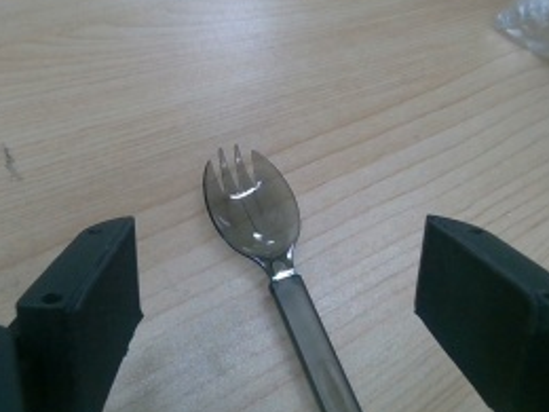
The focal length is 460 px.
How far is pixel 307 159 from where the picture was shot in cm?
18.7

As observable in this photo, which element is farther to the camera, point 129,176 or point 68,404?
point 129,176

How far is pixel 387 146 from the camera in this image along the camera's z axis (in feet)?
0.653

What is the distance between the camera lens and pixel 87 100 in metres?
0.183

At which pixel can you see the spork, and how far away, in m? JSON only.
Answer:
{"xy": [281, 273], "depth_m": 0.150}

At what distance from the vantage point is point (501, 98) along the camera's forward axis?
9.11 inches

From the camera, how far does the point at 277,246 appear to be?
0.153 meters

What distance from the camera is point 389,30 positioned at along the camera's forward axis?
248 mm

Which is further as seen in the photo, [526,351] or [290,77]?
[290,77]

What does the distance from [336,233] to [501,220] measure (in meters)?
0.068

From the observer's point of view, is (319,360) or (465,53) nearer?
(319,360)

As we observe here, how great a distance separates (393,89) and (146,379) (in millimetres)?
167

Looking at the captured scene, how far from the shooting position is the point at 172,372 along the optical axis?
0.130m

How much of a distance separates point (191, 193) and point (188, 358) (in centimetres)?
6.1

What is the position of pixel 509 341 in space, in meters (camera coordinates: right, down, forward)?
(0.038, 0.022, 0.078)

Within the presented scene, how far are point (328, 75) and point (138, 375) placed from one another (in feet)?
0.512

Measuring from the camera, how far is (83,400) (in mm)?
67

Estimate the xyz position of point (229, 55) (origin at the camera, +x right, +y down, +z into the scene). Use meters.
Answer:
(-0.021, -0.069, 0.214)
